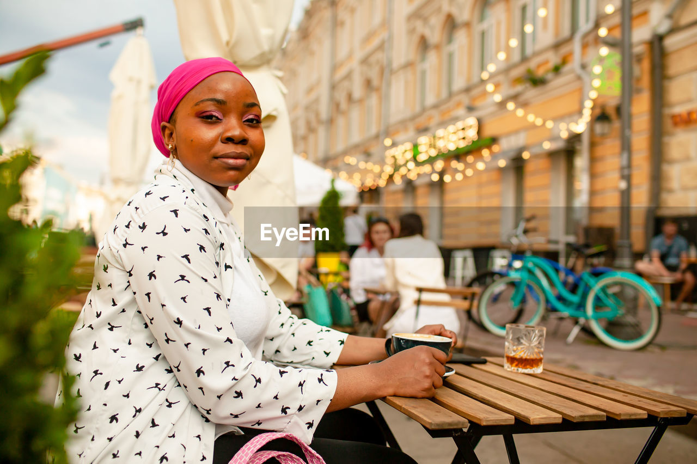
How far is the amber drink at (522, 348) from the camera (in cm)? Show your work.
Edges: (524, 324), (524, 373)
Real span ≈ 15.1 cm
Span in pixels = 373 - 324 = 49 px
Focal length ≈ 540 px
Depth = focal length * real span / span in pixels = 540 * 15.1 / 49 = 166.4 cm
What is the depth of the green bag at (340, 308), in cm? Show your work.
Edges: (336, 286), (344, 326)
Real span ≈ 35.1 cm
Span in pixels = sqrt((344 - 336)^2 + (326 - 286)^2) = 41 px
Depth = focal length * real span / span in pixels = 540 * 35.1 / 41 = 462.3 cm
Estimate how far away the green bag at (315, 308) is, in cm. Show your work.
Edges: (312, 285), (320, 325)
Real span ≈ 30.3 cm
Span in pixels = sqrt((320 - 312)^2 + (325 - 285)^2) = 41 px
Depth = focal length * real span / span in pixels = 540 * 30.3 / 41 = 399.1 cm
